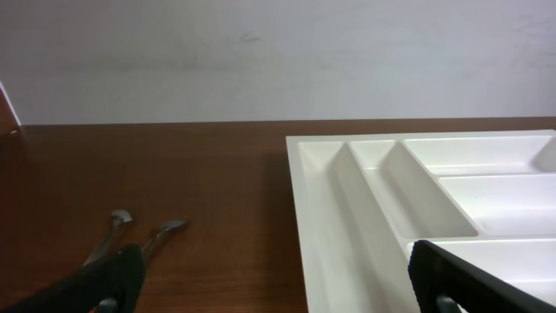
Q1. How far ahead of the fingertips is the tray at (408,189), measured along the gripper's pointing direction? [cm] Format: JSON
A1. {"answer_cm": 26.0}

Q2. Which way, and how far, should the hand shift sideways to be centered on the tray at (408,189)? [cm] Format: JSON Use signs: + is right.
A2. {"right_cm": 18.0}

